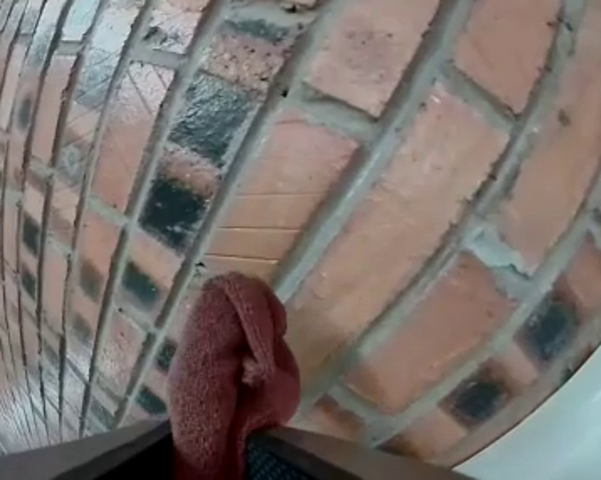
<question>Please report the distance between the lens and the cloth at column 225, row 375. I need it in meters.</question>
<answer>0.078 m</answer>
<question>Point column 267, row 123 is it farther from camera than point column 57, row 401?</question>
<answer>No</answer>
<question>how far is it the cloth at column 225, row 375 to point column 57, row 401
I need it in meters.</question>
<answer>0.480 m</answer>
<question>Please compare point column 81, row 450 and point column 282, row 156 and say which is nearer to the camera.</question>
<answer>Point column 81, row 450</answer>
<question>Is point column 79, row 321 or is point column 344, row 187 the farther one from the camera?</question>
<answer>Point column 79, row 321</answer>
<question>depth from camera for point column 162, row 279
I need it in meters.</question>
<answer>0.168 m</answer>
<question>Say how far point column 162, row 279 is from point column 267, row 123. I need it in meters.</question>
<answer>0.129 m</answer>
